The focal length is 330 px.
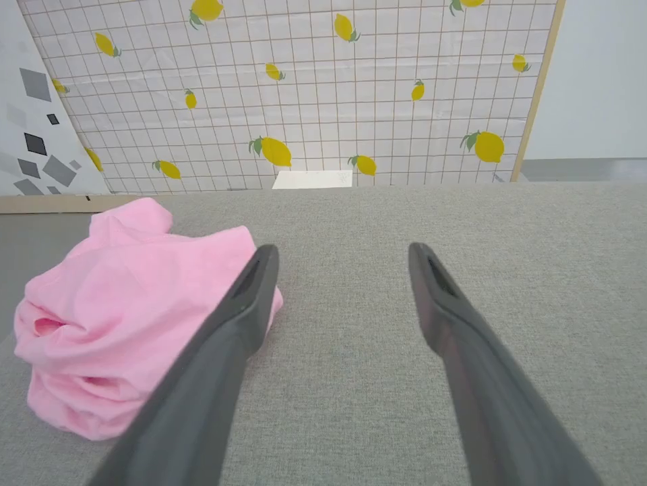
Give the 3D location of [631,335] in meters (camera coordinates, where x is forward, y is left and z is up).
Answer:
(0.237, -0.230, -0.069)

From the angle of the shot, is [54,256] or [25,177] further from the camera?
[25,177]

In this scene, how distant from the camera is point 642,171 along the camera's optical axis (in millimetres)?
1059

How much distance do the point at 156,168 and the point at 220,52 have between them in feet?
1.379

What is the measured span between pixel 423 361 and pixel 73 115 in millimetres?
1141

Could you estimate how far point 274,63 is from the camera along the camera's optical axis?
31.53 inches

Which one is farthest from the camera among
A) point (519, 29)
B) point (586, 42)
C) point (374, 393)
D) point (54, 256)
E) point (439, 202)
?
point (54, 256)

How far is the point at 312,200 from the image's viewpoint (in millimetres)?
433

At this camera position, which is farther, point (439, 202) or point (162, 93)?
point (162, 93)

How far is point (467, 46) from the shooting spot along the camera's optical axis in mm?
739

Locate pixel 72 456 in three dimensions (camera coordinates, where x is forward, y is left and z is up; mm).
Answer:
(216, 166, -141)

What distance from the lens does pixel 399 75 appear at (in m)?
0.794

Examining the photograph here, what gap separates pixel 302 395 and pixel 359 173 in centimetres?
81.3

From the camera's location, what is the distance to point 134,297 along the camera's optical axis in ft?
0.654

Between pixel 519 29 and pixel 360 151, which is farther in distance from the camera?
pixel 360 151

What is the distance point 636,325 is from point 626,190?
248 mm

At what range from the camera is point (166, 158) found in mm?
995

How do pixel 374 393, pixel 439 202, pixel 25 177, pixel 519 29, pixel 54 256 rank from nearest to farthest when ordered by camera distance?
pixel 374 393, pixel 439 202, pixel 519 29, pixel 54 256, pixel 25 177

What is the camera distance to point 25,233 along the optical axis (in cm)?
110.3

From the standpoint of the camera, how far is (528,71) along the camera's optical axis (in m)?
0.757

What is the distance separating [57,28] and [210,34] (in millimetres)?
392

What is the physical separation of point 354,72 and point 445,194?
531 mm

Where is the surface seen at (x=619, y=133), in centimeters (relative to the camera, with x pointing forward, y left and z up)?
(99.5, -94.4, 34.7)
